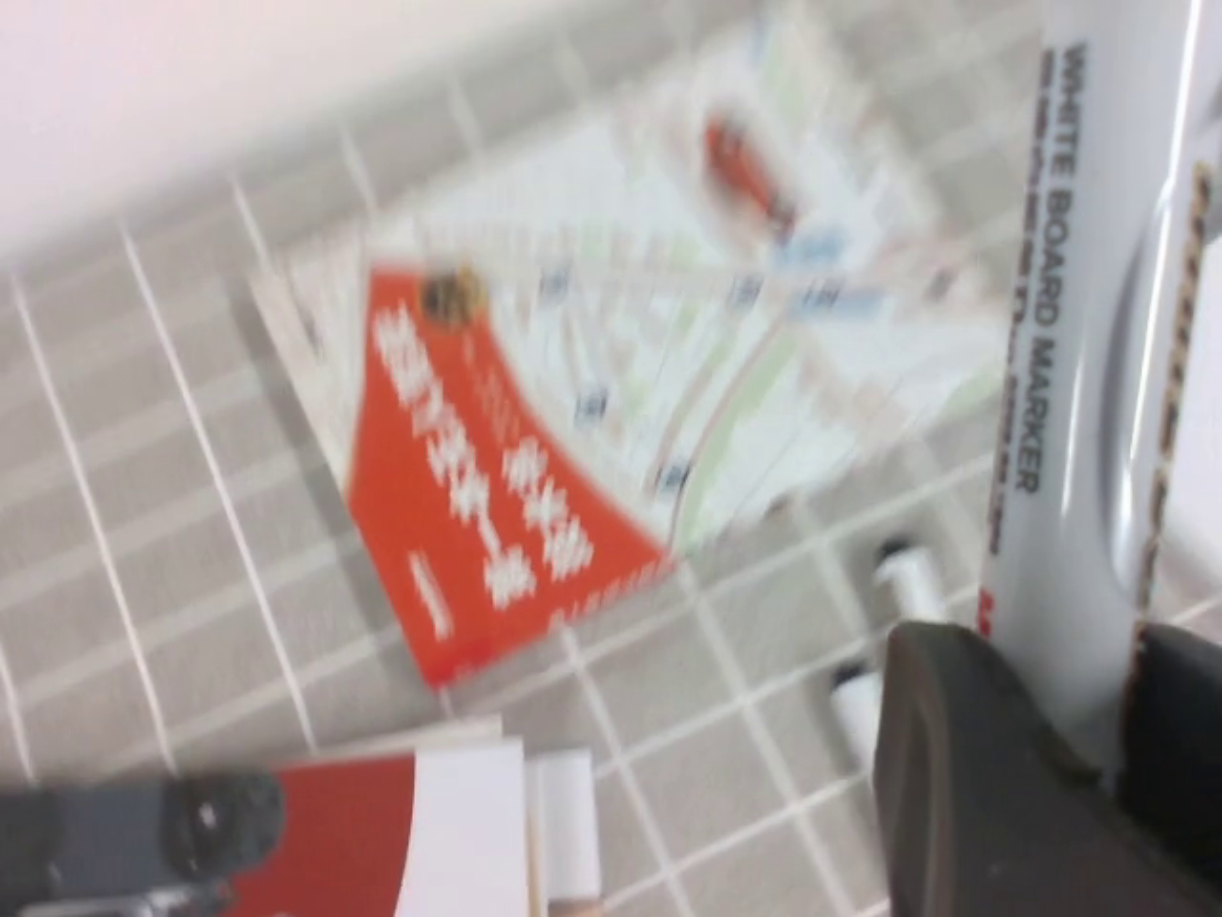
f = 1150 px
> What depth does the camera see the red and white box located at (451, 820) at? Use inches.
15.1
